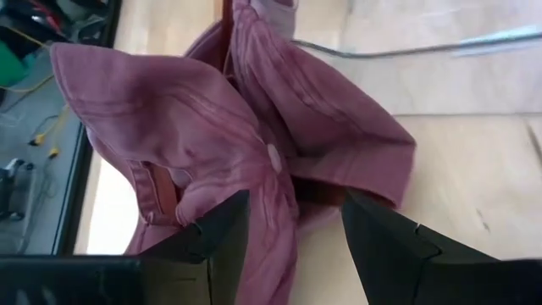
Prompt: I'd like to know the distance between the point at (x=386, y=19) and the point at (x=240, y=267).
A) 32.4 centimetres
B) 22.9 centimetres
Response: B

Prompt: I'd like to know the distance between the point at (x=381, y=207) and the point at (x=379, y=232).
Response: 1.3 centimetres

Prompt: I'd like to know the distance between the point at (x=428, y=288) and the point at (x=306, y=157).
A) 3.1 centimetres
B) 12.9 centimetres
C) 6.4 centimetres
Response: B

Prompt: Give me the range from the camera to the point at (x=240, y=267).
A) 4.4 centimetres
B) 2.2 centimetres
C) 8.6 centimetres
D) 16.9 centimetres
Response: C

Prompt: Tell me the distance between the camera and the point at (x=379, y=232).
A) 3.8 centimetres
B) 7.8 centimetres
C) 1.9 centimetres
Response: B

